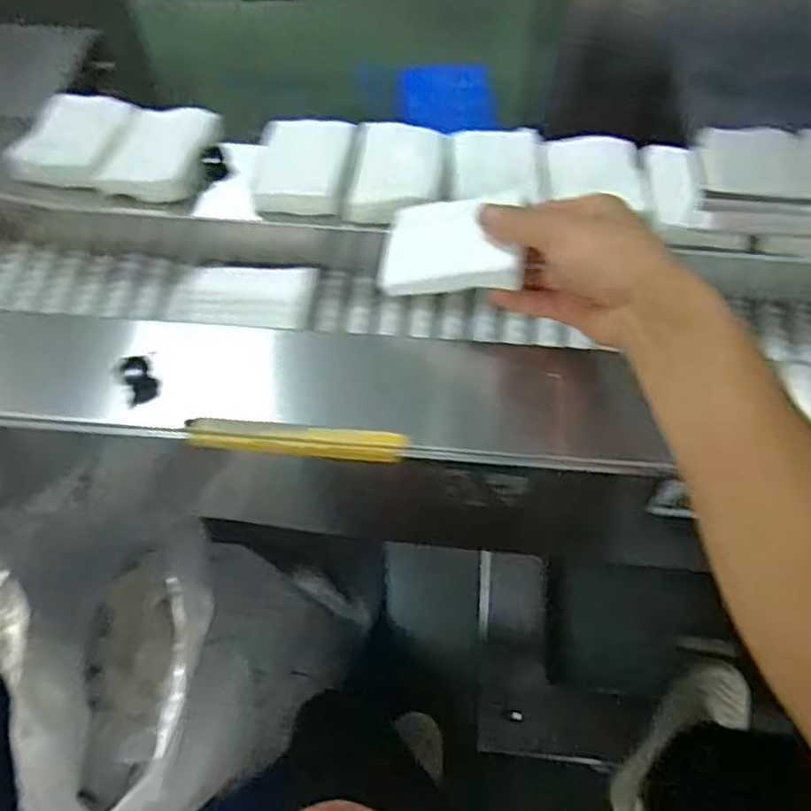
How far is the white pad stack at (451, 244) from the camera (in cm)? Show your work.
Edges: (380, 259), (524, 252)
Actual size ≈ 9.9 cm
Size in pixels = sqrt((524 - 380)^2 + (259 - 252)^2) = 144 px
Focal length ≈ 700 px
Depth = focal length * actual size / size in pixels = 700 * 9.9 / 144 = 48.1 cm
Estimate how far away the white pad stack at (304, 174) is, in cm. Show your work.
Edges: (254, 167), (347, 167)
Actual size ≈ 7.9 cm
Size in pixels = 347 - 254 = 93 px
Depth = focal length * actual size / size in pixels = 700 * 7.9 / 93 = 59.5 cm
